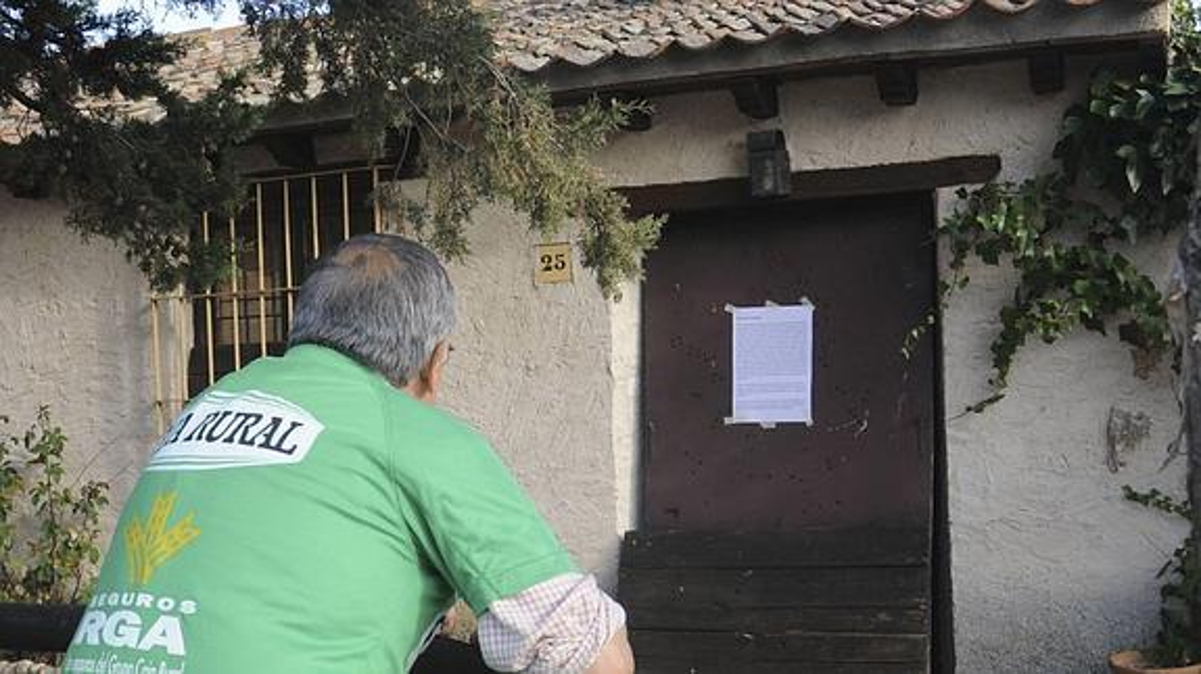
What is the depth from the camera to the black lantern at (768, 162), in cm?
528.9
